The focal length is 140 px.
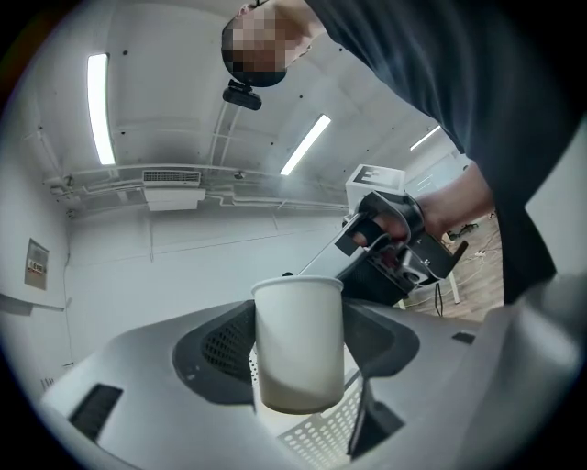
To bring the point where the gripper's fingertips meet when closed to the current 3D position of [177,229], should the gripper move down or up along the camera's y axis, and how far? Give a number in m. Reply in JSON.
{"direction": "up", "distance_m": 0.133}

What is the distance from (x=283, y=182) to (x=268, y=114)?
1923 mm

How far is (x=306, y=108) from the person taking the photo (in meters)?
2.023

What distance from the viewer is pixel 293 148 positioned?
111.45 inches

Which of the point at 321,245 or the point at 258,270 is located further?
the point at 321,245

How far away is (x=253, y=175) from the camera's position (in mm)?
2964

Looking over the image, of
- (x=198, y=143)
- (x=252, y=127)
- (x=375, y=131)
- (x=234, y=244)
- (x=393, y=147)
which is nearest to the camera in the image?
(x=198, y=143)

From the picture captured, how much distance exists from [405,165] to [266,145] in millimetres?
4690

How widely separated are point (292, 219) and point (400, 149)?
15.843 feet

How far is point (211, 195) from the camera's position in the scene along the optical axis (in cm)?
215.8

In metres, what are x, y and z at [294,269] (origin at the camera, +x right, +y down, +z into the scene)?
(-0.026, 0.812, 3.140)

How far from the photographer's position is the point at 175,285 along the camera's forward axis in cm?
170.7

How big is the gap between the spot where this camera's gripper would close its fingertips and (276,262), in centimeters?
292.9

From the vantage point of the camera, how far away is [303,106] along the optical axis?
1.968 metres

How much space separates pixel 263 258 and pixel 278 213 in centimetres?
135.2

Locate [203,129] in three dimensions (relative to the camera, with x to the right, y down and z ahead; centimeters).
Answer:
(-138.3, -155.9, 154.3)

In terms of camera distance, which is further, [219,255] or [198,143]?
[219,255]

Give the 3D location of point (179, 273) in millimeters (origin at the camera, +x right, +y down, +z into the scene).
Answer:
(-1898, 632, 1822)

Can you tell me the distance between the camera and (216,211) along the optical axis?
8.789 feet

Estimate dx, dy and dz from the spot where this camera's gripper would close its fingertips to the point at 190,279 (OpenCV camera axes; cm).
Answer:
(-173.6, 68.7, 177.9)

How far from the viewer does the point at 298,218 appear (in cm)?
398.1

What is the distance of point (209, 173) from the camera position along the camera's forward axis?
7.442 ft

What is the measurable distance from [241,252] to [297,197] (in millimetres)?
2333

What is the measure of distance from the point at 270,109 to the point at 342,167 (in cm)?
314.4

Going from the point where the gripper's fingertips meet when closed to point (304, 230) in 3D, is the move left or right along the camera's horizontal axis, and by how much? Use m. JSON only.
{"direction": "right", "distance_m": 0.218}

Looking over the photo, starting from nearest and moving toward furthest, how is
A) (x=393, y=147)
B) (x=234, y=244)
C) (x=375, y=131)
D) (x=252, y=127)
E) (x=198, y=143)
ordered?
(x=198, y=143)
(x=252, y=127)
(x=234, y=244)
(x=375, y=131)
(x=393, y=147)

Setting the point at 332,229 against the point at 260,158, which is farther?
the point at 332,229
